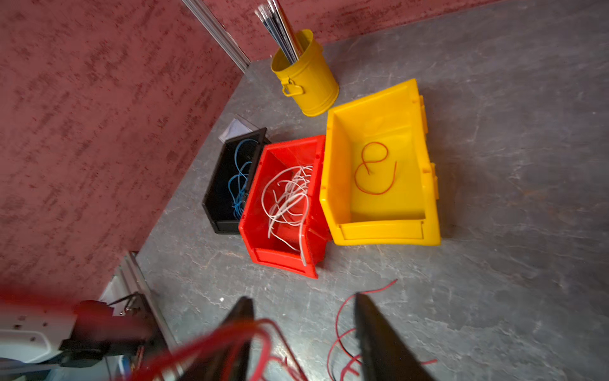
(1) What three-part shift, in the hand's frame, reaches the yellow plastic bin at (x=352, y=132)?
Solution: Right 8.1 centimeters, up 0.5 centimeters, forward 28.4 centimeters
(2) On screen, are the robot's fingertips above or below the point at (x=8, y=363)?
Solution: Above
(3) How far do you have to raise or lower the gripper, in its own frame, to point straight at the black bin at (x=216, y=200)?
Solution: Down 12.7 centimeters
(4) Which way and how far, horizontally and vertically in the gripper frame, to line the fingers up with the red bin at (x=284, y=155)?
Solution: Left 3.1 centimeters, down 3.4 centimeters
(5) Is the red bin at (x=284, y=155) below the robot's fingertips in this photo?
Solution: No
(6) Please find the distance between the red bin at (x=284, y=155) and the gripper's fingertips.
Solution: 29.7 centimeters
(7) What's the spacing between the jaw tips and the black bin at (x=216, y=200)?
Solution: 37.4 centimeters
